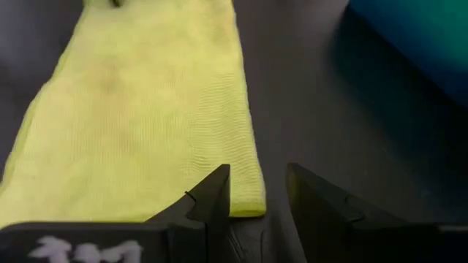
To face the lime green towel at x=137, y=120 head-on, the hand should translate 7.5 centimeters to the left and 0.9 centimeters up.
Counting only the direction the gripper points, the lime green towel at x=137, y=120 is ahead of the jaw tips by 5.2 centimeters.
